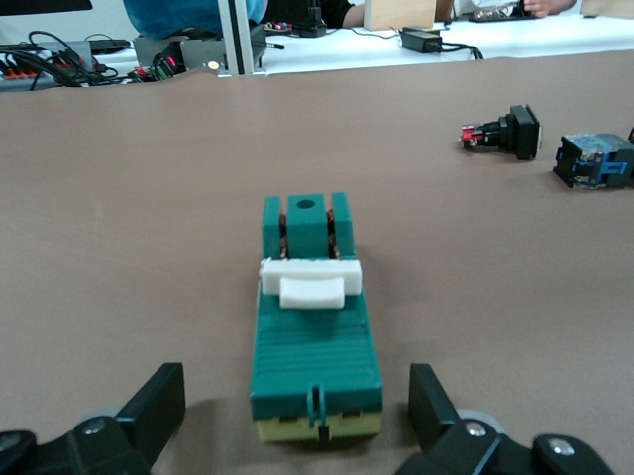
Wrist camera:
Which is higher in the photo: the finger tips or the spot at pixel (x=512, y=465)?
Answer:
The finger tips.
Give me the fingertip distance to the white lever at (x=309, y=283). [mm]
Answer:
53 mm.
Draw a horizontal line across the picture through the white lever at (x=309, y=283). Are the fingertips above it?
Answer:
No.
